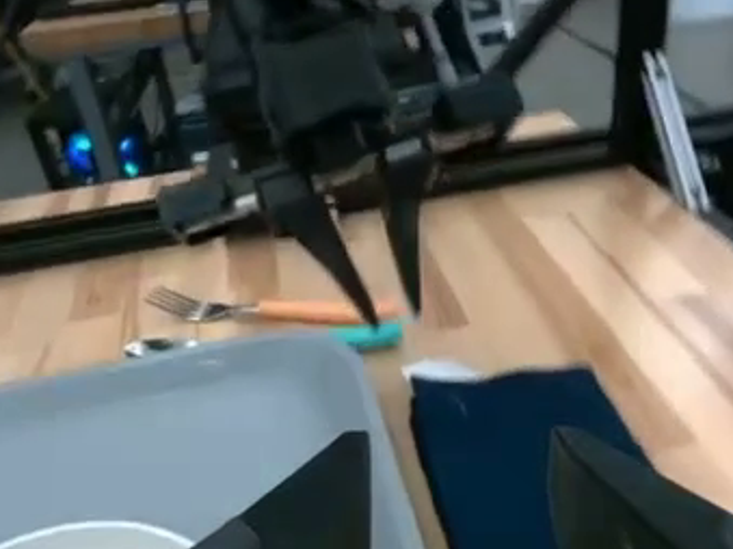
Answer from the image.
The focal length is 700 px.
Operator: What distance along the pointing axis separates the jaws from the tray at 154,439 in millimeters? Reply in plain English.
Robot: Around 292 mm forward.
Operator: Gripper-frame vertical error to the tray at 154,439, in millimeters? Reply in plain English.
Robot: It's 152 mm down.
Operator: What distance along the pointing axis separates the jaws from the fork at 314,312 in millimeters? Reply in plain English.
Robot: Around 408 mm forward.
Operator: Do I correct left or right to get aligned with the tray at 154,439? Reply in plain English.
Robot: Left.
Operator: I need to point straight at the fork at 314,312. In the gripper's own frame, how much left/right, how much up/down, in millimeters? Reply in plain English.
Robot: Go 78 mm left and 106 mm down.
